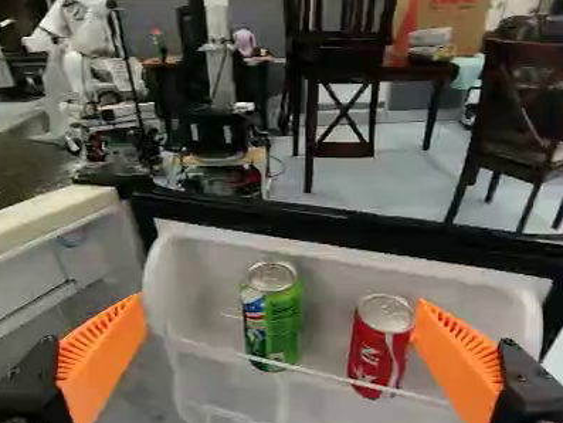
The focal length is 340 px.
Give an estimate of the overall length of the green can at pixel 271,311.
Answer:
10.3 cm
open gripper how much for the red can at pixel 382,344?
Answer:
5.0 cm
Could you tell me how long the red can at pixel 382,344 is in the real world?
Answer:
10.8 cm
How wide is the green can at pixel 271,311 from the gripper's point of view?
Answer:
5.9 cm
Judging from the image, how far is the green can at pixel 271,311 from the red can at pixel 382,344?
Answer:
10.5 cm
